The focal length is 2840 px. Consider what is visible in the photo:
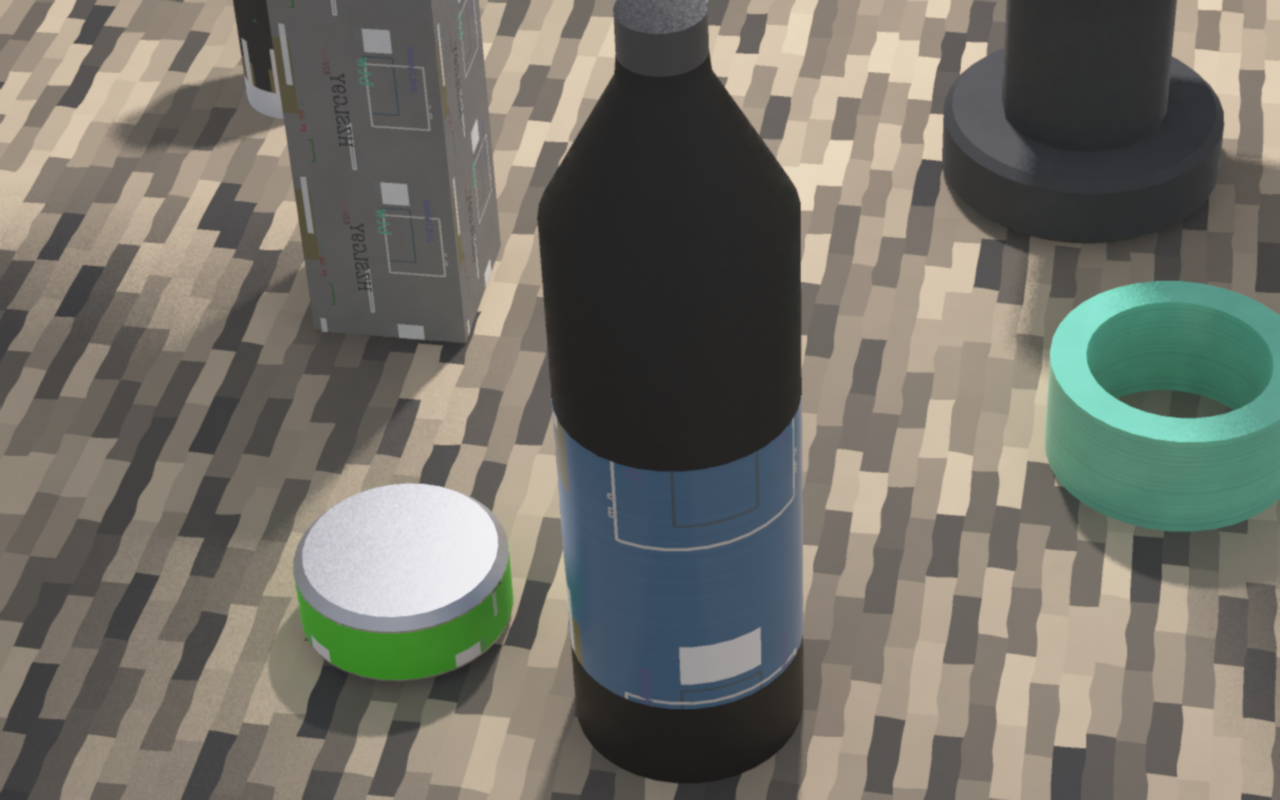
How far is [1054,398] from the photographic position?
116.5 cm

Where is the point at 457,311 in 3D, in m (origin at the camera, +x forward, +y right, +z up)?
(1.256, -0.081, 0.039)

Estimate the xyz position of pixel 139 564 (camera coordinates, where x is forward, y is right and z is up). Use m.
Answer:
(1.165, -0.206, -0.068)

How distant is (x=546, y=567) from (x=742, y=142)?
0.954 feet

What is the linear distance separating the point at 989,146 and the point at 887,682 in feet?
1.041

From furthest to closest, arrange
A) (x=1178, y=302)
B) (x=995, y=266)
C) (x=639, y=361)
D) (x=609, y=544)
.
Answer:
(x=995, y=266) > (x=1178, y=302) > (x=609, y=544) > (x=639, y=361)

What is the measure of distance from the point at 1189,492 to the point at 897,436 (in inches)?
5.18

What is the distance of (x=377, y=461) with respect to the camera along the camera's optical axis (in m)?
1.209

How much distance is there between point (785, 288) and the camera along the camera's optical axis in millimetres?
938

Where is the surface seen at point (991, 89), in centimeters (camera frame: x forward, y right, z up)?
(134.4, 16.7, 14.7)

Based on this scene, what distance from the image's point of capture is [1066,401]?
3.779ft

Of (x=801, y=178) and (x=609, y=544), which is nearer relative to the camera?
(x=609, y=544)

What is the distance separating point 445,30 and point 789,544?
299 millimetres

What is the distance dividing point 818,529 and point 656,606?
17.7 cm

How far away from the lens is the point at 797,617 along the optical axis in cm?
104.4

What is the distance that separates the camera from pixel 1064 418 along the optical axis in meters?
1.158

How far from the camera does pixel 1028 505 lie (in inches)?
46.08

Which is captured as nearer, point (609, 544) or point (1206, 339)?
point (609, 544)

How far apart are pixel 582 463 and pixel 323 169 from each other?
11.56 inches

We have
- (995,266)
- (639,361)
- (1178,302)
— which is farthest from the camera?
(995,266)

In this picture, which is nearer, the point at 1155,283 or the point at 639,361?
the point at 639,361

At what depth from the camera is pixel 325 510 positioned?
3.890ft

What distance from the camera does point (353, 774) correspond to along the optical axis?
1070 mm
